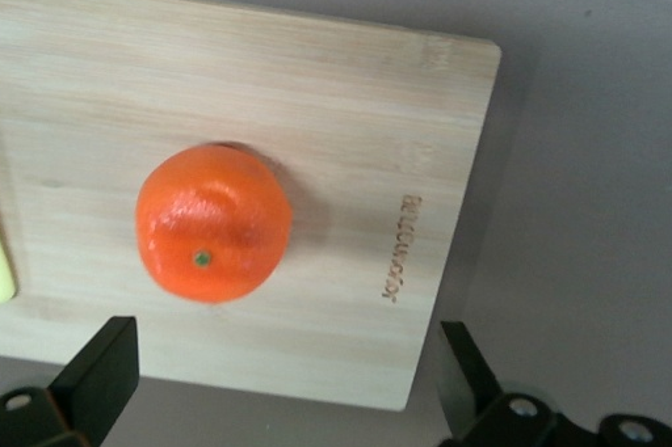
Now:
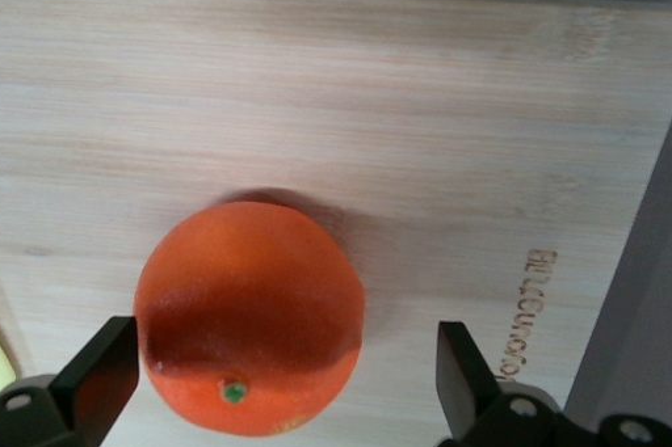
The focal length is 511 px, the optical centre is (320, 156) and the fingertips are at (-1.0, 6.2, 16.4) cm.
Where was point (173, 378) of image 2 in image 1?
[161, 249]
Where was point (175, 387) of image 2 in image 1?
[162, 259]
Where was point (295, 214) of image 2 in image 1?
[249, 156]
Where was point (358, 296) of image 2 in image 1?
[288, 212]
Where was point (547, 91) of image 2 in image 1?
[412, 86]
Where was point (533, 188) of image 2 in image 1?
[405, 151]
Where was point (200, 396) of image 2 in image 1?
[178, 260]
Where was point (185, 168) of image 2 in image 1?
[174, 124]
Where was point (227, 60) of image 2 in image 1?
[212, 51]
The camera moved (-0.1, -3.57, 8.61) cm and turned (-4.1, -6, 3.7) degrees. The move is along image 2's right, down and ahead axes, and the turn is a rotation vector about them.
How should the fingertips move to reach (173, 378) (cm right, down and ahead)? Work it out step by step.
Match in image 1: (161, 249)
Lens distortion: small
Without the rotation = (161, 249) rotated by (4.1, 6, -3.7) degrees = (224, 218)
Shift in y = 218 - 378 = -160 px
Pixels from centre = 218 - 156 = 62 px
Depth = (focal length * move down - pixels from centre * move ahead) / shift = (511 * (-3.57) - 62 * 8.61) / (-160) = (-1824.27 - 533.82) / (-160) = -2358.09 / (-160) = 14.7 cm
Right of the camera = (x - centre x) * depth / focal length = (173 - 320) * 14.7 / 511 = -4.2 cm
Down from the camera = (y - centre y) * depth / focal length = (378 - 156) * 14.7 / 511 = 6.4 cm
From the fingertips = (right, down, depth) - fingertips = (-4.2, 6.4, 14.7) - (-1.0, 6.2, 16.4) = (-3.2, 0.2, -1.7) cm
Between the fingers? maybe
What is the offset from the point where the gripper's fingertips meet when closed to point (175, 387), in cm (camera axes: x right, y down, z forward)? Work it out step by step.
Match in image 1: (162, 259)
Lens distortion: small
Without the rotation = (162, 259) rotated by (4.1, 6, -3.7) degrees = (226, 227)
Shift in y = 227 - 387 = -160 px
Pixels from centre = 227 - 156 = 71 px
Depth = (focal length * move down - pixels from centre * move ahead) / shift = (511 * (-3.57) - 71 * 8.61) / (-160) = (-1824.27 - 611.31) / (-160) = -2435.58 / (-160) = 15.2 cm
Right of the camera ≈ -4.4 cm
Down from the camera ≈ 7.0 cm
From the fingertips = (right, down, depth) - fingertips = (-4.4, 7.0, 15.2) - (-1.0, 6.2, 16.4) = (-3.4, 0.8, -1.2) cm
Between the fingers? maybe
